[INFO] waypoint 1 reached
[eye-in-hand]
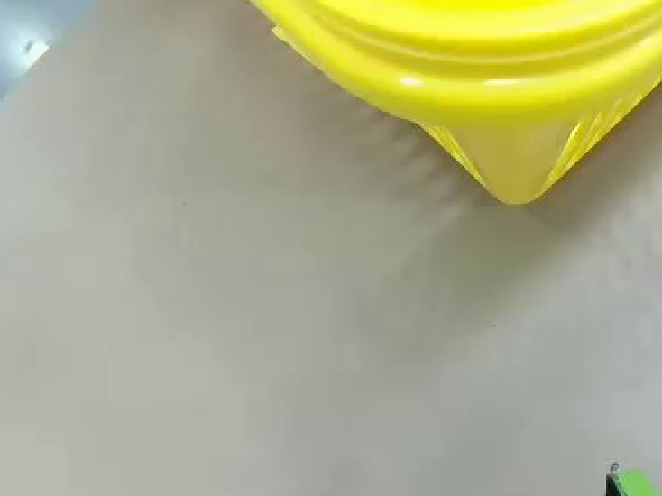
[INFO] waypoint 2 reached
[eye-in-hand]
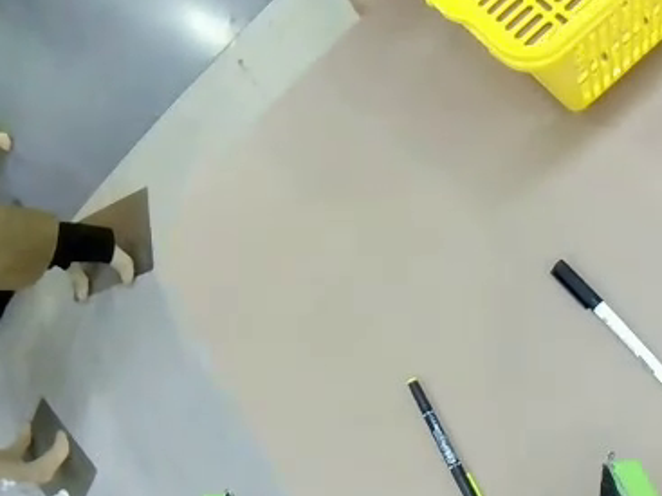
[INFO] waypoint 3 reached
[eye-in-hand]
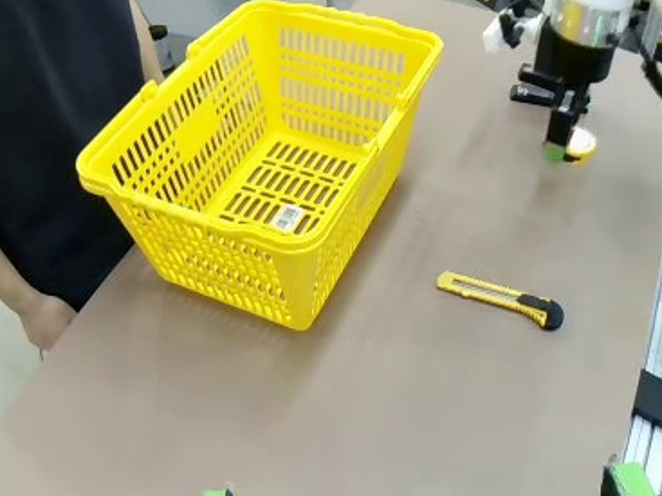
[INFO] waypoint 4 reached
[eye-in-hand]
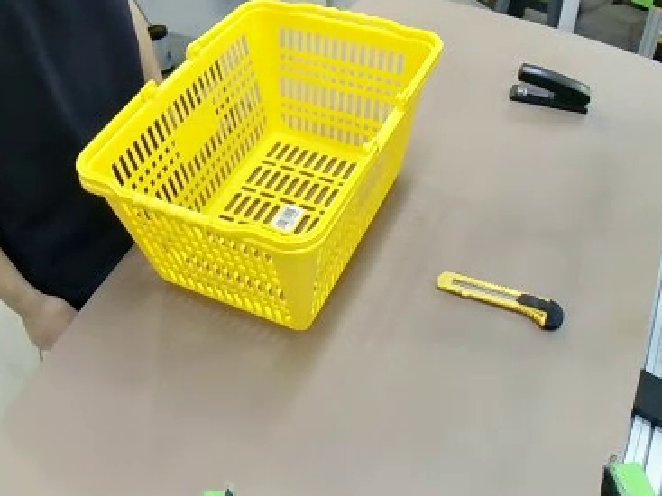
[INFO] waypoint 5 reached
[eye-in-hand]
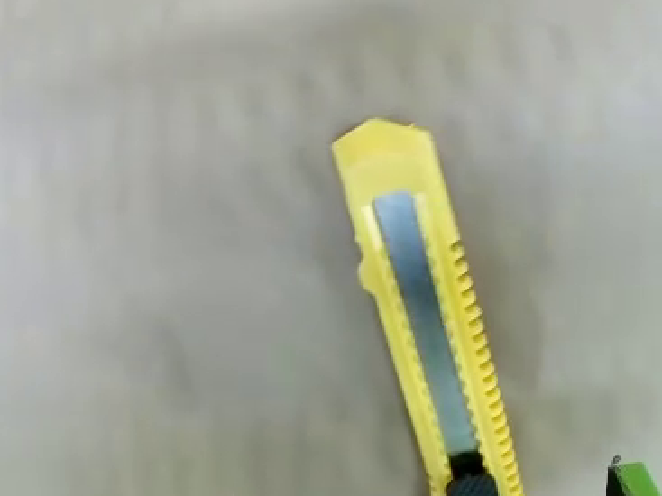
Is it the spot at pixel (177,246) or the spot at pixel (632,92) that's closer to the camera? The spot at pixel (632,92).
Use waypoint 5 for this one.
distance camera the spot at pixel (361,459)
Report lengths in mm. 176 millimetres.
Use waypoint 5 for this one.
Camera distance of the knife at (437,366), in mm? 157 millimetres.
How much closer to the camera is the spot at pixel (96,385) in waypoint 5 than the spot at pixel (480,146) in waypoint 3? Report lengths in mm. 686 millimetres.
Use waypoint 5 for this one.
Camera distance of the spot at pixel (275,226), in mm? 159 millimetres.
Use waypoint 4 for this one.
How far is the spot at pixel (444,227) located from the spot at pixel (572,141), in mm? 265 millimetres.
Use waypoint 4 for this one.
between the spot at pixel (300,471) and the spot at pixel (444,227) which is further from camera The spot at pixel (444,227).
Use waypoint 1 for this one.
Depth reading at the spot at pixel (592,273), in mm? 231 millimetres.
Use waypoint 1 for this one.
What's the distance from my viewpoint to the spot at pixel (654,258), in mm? 226 millimetres.
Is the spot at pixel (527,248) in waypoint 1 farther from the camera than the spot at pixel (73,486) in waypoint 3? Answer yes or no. No.
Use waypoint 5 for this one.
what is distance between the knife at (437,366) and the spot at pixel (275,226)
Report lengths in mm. 53 millimetres.
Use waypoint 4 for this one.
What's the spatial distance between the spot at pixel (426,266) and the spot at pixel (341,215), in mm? 191 millimetres.
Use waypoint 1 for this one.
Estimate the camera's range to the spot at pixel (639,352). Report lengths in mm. 220 millimetres.
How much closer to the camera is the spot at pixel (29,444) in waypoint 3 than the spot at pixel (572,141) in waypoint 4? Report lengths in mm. 271 millimetres.
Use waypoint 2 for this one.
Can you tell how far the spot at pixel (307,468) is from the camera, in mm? 608 millimetres.
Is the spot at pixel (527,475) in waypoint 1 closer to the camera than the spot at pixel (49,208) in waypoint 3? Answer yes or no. Yes.
